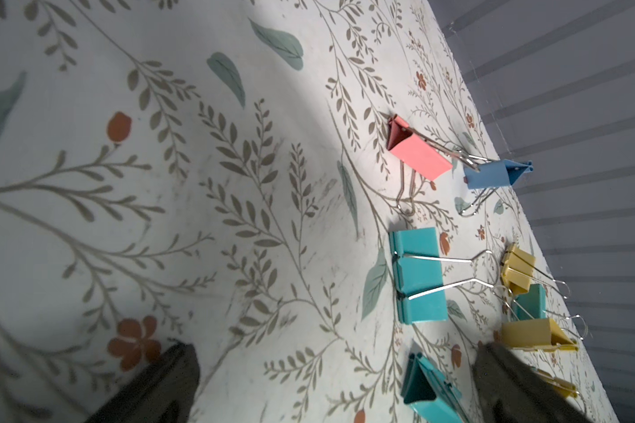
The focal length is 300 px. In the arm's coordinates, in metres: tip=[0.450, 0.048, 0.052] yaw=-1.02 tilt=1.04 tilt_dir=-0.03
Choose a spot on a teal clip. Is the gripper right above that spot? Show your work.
Teal clip: at (431, 393)
Going straight down, the gripper lands at: (271, 346)
Offset right in the picture: about 0.097 m
Offset up in the picture: about -0.029 m
Picture right, in the arm's axes = (cos(yaw), sin(yaw)) = (cos(-1.02), sin(-1.02)) = (0.523, -0.852)
Picture up, in the arm's axes = (-sin(yaw), cos(yaw)) = (0.852, 0.523)
Move = offset right * picture right + offset up * picture up = 0.097 * (0.523, -0.852) + (-0.029) * (0.852, 0.523) = (0.026, -0.098) m
New position = tip + move = (0.450, 0.048) + (0.026, -0.098) = (0.476, -0.050) m
Distance to move = sqrt(0.026^2 + (-0.098)^2) = 0.101 m
Lined up (within 0.02 m)? 0.101 >= 0.02, so no
